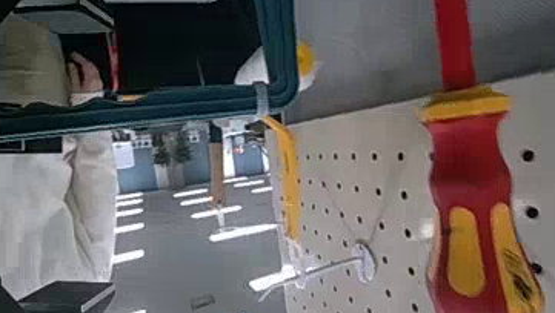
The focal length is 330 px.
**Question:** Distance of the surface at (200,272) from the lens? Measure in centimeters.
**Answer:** Approximately 371.3 centimeters.

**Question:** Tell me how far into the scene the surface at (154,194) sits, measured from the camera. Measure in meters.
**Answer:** That's 4.407 meters.

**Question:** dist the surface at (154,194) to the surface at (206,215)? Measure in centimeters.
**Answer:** I get 77.5 centimeters.

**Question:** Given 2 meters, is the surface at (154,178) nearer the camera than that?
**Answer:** no

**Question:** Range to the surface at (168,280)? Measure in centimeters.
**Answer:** Maybe 358.4 centimeters.

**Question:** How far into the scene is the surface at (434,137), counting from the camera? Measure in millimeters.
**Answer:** Roughly 106 millimeters.

